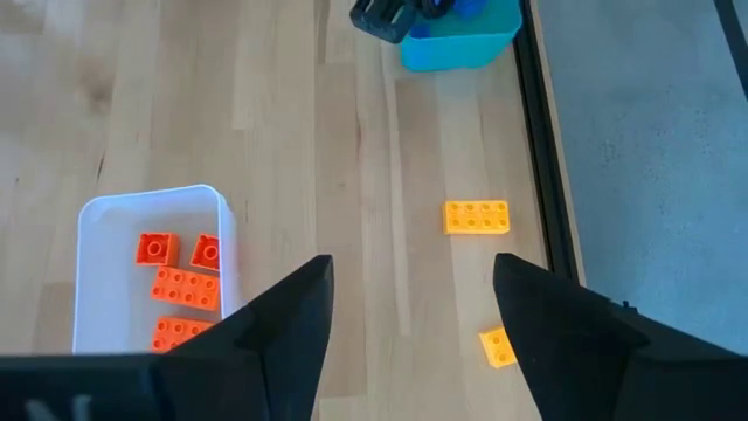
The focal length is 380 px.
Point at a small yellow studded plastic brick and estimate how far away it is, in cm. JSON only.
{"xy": [499, 354], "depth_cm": 36.1}
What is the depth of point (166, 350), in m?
0.35
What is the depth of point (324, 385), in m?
0.37
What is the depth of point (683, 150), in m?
1.28
